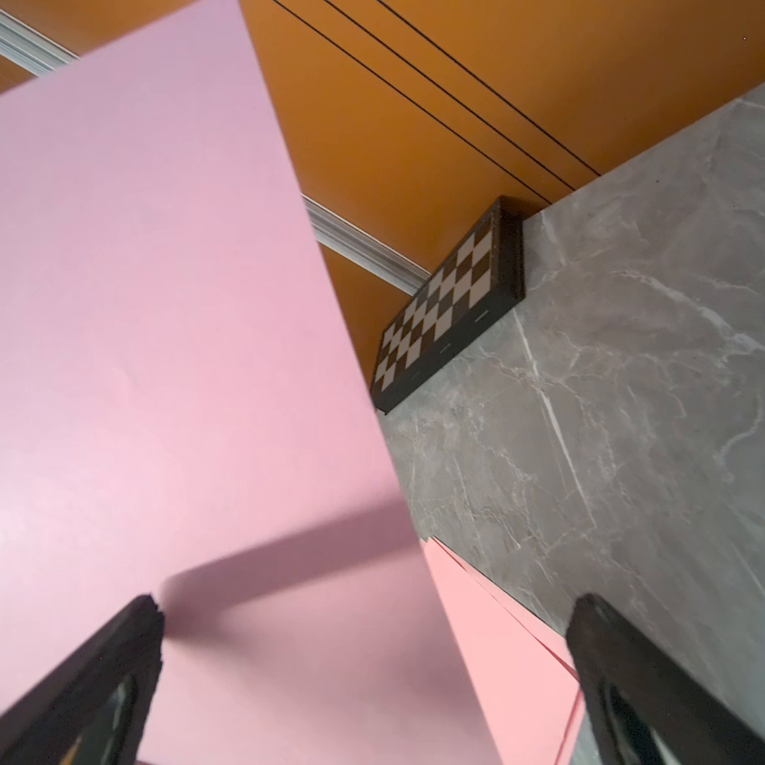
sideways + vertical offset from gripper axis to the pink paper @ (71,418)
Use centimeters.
Move the gripper 6.3 cm left and 4.0 cm up.

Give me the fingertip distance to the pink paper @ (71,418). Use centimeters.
About 7.5 cm from the pink paper @ (71,418).

